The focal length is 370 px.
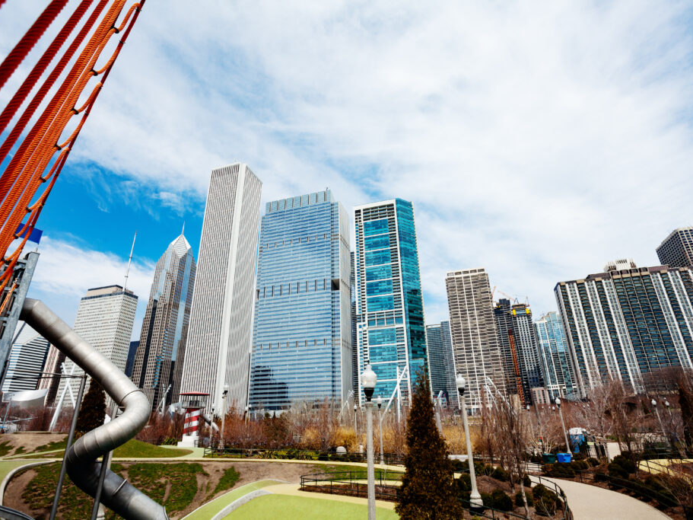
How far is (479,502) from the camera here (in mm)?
17460

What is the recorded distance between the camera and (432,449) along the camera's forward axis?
16519 mm

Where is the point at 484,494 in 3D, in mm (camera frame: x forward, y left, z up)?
(21589, -8247, -13904)

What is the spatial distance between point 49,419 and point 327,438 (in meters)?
70.3

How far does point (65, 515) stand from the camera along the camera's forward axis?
69.0ft

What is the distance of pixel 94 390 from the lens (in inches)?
1323

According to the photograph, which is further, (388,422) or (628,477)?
(388,422)

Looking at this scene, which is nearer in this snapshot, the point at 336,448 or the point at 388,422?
the point at 336,448

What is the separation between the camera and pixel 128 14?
190 inches

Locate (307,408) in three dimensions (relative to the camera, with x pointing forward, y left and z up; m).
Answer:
(63.82, 6.61, -25.73)

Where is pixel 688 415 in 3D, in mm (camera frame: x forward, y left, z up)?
(26732, -25515, -11557)

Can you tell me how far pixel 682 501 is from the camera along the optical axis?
55.7ft

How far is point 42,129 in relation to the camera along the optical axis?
12.3ft

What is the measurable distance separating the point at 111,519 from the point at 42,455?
1394 cm

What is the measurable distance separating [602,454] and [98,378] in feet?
134

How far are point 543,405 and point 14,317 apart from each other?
3210 inches

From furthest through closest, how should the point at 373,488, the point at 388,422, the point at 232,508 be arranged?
the point at 388,422, the point at 232,508, the point at 373,488

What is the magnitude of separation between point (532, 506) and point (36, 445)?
1593 inches

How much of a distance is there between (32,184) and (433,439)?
1714 centimetres

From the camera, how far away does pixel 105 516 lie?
21483 mm

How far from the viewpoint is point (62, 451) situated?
1251 inches

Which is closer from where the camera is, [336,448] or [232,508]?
[232,508]

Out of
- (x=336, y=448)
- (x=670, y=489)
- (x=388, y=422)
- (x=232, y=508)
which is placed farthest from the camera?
(x=388, y=422)
